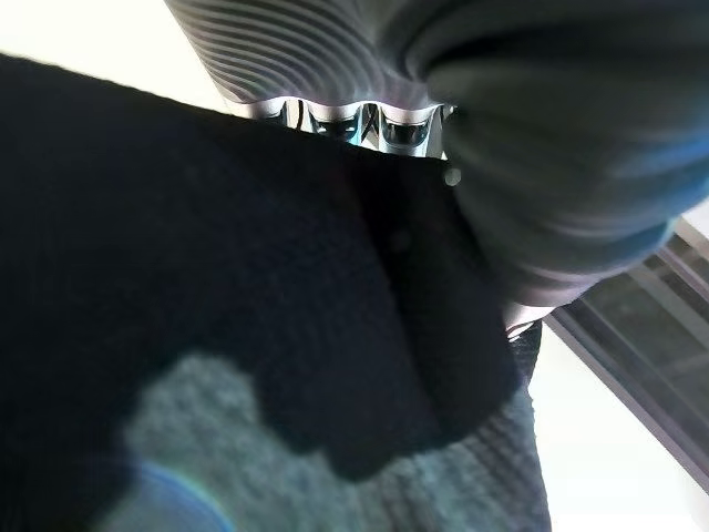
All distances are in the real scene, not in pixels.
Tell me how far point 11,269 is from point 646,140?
91mm

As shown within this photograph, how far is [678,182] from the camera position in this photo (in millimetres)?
53

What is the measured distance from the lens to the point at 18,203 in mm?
52

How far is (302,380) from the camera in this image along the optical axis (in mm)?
63

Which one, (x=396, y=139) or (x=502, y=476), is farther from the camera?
(x=396, y=139)

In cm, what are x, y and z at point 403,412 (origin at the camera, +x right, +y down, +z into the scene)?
(0.7, 2.4, 6.4)

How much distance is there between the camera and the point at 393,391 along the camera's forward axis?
0.066 metres

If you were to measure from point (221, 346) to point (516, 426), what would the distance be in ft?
0.193

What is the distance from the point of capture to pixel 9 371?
4.8 centimetres

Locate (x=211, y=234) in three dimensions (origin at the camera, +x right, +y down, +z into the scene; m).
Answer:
(-0.028, -0.009, 0.063)

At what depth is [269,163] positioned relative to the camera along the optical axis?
74 mm

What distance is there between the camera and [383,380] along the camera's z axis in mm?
67

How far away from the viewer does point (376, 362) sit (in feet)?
0.222

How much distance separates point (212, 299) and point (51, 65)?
48 millimetres

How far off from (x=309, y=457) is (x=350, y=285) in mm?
33

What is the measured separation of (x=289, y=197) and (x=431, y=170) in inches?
1.39

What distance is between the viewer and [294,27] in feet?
0.210

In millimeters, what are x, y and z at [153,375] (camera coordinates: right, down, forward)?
(-34, 15, 56)

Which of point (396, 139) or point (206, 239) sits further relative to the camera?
point (396, 139)

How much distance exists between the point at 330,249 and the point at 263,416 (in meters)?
0.034

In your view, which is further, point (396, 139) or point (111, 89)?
point (396, 139)
